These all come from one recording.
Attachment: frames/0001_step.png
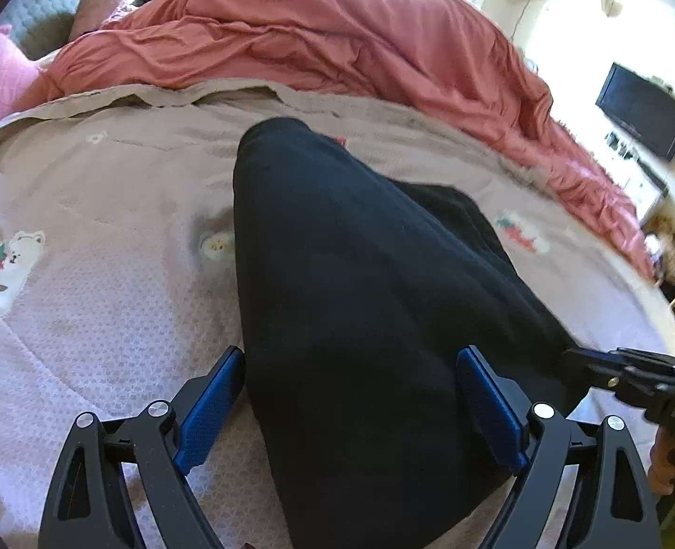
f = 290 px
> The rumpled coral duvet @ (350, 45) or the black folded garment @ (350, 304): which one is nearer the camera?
The black folded garment
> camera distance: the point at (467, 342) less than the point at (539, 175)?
Yes
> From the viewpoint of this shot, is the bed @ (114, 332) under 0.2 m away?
Yes
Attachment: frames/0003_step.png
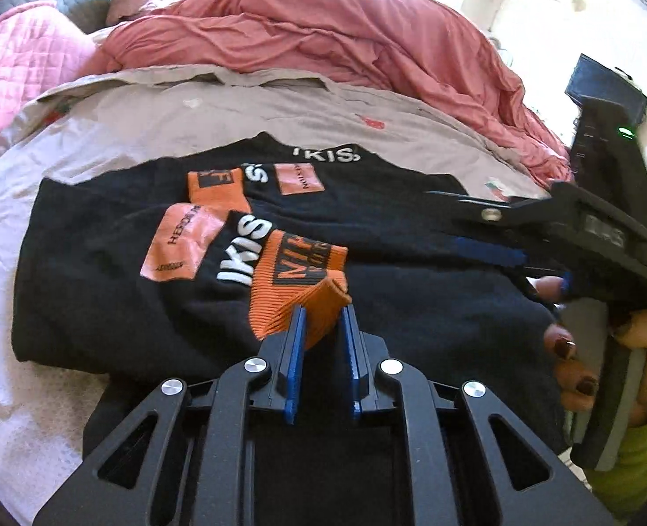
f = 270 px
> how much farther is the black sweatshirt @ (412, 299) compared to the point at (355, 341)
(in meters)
0.103 m
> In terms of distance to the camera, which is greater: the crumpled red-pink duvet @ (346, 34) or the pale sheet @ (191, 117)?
The crumpled red-pink duvet
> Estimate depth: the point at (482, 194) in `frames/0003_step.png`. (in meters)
0.412 m
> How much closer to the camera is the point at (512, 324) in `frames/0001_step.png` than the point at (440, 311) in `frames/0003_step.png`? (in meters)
0.069 m
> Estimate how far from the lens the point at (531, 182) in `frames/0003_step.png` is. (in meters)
0.618 m
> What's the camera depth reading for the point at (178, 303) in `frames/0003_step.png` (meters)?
0.129 m
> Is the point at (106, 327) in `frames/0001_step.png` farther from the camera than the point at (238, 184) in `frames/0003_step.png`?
No
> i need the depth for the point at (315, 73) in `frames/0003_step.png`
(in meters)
0.479 m
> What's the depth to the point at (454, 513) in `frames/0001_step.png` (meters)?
0.071 m
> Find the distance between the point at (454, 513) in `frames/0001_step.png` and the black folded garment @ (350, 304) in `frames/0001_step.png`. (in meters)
0.090 m
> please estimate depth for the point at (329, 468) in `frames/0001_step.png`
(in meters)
0.079 m
